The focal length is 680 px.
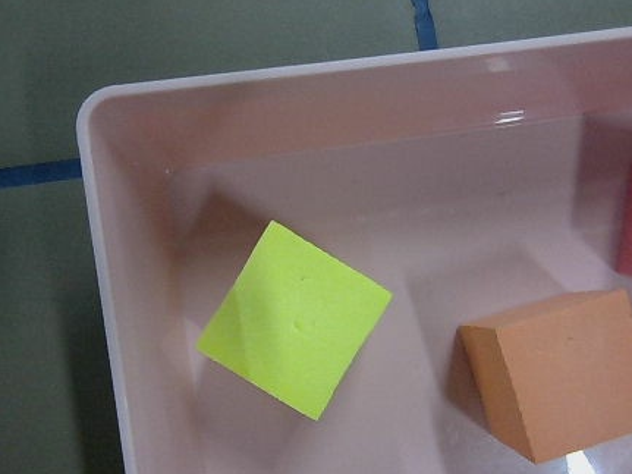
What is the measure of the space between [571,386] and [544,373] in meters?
0.013

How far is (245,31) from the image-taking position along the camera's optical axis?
0.363 metres

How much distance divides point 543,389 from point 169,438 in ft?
0.530

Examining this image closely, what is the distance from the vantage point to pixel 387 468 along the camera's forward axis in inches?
13.43

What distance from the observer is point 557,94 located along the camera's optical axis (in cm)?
32.3

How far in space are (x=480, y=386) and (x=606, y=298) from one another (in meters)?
0.081

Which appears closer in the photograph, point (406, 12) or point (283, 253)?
point (283, 253)

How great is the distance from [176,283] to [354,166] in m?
0.108

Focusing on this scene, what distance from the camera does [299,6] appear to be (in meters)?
0.365

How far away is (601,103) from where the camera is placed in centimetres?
34.6

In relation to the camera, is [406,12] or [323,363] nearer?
[323,363]

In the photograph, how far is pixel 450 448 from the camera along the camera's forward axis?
0.343 meters

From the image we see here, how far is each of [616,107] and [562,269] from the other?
8.9 cm

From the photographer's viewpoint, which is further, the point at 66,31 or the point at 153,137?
the point at 66,31

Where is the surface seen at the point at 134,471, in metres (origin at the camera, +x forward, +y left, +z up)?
(0.241, 0.064, -0.083)

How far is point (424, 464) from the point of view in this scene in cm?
34.2

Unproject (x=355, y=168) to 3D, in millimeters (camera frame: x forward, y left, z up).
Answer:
(356, -21, 36)

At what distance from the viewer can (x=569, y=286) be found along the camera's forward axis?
1.156ft

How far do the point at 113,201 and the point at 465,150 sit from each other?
0.602 ft

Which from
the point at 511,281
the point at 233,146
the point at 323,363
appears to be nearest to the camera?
the point at 323,363

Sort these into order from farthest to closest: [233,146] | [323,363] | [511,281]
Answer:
[511,281]
[233,146]
[323,363]

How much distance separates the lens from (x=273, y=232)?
0.291m

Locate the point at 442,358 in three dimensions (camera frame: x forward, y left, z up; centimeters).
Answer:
(34.7, -6.5, -6.3)
